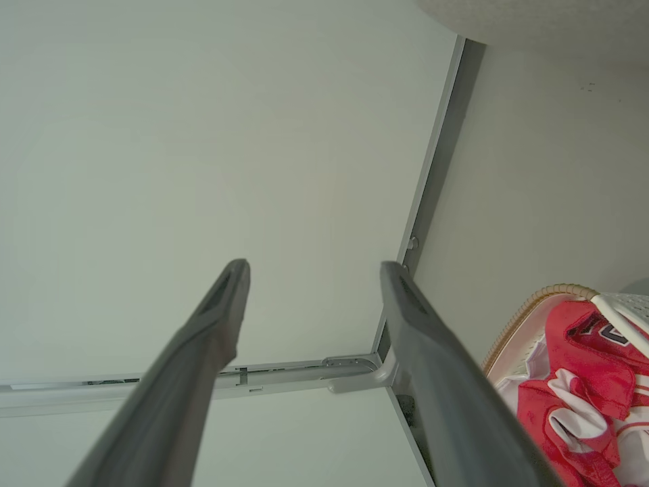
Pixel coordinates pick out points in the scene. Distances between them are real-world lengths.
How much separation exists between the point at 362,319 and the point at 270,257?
35.3 centimetres

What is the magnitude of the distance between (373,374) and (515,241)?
1.754 ft

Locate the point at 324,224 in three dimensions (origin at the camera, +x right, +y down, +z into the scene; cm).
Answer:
(0.0, -4.4, 78.9)

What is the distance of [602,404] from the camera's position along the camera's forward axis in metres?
0.351

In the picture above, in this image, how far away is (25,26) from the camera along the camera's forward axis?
0.477 m

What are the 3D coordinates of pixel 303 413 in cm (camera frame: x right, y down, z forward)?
(-5.3, 43.2, 84.1)

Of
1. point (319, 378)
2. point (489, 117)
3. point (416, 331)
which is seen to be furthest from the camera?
point (319, 378)

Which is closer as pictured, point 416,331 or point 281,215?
point 416,331

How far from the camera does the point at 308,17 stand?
22.41 inches

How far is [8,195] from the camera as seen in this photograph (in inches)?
23.31

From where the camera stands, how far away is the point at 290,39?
58.0 cm

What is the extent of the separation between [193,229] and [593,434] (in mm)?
716

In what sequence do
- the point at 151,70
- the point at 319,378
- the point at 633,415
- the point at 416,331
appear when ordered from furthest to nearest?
1. the point at 319,378
2. the point at 151,70
3. the point at 633,415
4. the point at 416,331

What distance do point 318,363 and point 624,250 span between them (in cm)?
81.0

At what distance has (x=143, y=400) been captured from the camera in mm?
63

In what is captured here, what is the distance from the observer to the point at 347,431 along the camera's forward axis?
0.820 metres

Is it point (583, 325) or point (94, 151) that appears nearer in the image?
point (583, 325)

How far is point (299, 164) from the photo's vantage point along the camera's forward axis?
0.699 m

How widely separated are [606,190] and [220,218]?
0.664m

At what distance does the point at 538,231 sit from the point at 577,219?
70 mm

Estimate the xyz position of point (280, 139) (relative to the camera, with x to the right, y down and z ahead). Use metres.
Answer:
(-0.088, -0.209, 0.664)

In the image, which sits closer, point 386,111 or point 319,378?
point 386,111

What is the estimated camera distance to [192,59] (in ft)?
1.845
